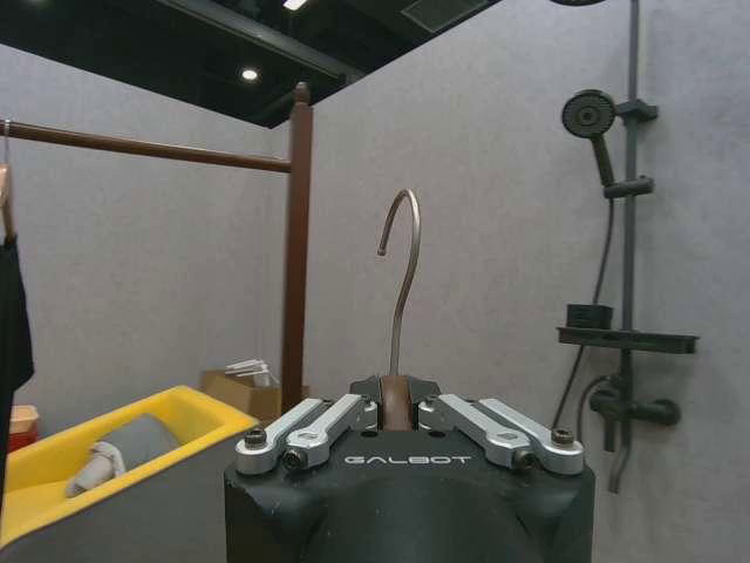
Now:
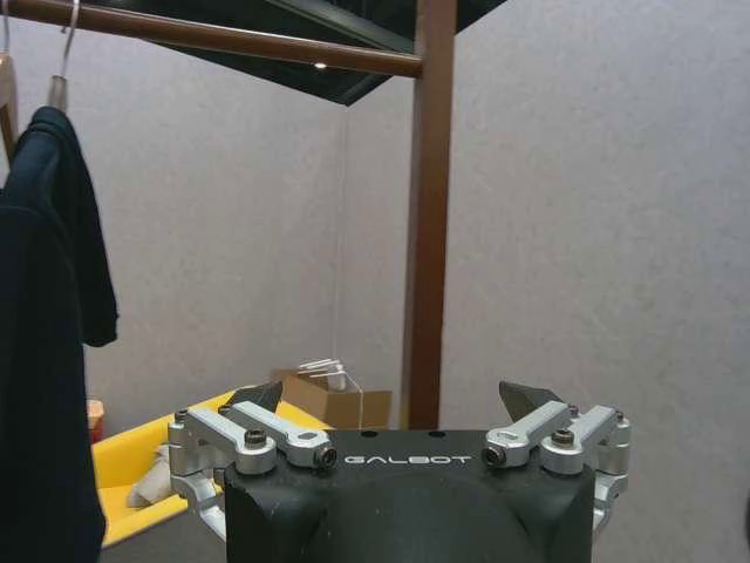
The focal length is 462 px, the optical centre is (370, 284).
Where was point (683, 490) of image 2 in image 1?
[652, 475]
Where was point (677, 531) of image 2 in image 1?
[647, 509]
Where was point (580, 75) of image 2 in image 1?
hidden
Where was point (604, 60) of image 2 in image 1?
hidden
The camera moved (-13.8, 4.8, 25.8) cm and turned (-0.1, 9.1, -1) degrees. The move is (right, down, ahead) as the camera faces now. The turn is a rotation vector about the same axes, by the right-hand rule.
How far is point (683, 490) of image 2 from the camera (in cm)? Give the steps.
Same point in image 1: (652, 475)
Lens distortion: small
With the camera's turn undone = (652, 475) rotated by (0.1, -9.1, 1) degrees = (556, 463)
Disparity in x = 556 − 683 = -127 px
Pixels from centre = 556 − 370 = 186 px
Depth = (focal length × move right − pixels from centre × move ahead) / disparity = (462 × (-13.8) − 186 × 25.8) / (-127) = (-6375.6 − 4798.8) / (-127) = -11174.4 / (-127) = 88.0 cm
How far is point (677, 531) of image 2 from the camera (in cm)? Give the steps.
Same point in image 1: (647, 509)
Lens distortion: small
With the camera's turn undone = (647, 509) rotated by (0.1, -9.1, 1) degrees = (552, 495)
Disparity in x = 552 − 677 = -125 px
Pixels from centre = 552 − 370 = 182 px
Depth = (focal length × move right − pixels from centre × move ahead) / disparity = (462 × (-13.8) − 182 × 25.8) / (-125) = (-6375.6 − 4695.6) / (-125) = -11071.2 / (-125) = 88.6 cm
